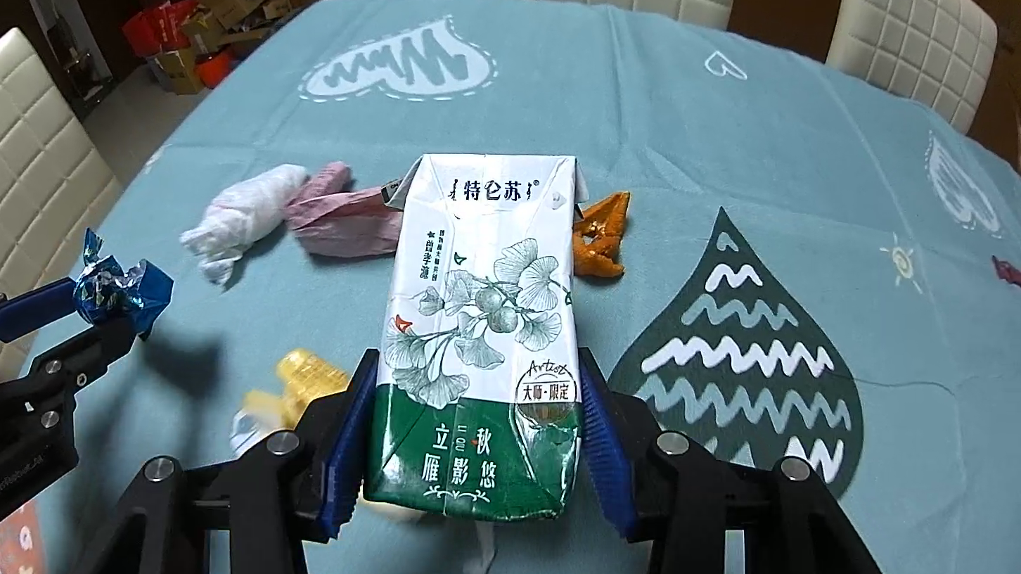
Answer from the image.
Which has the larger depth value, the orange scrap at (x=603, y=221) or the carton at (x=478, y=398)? the orange scrap
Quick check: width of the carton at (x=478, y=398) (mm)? around 48 millimeters
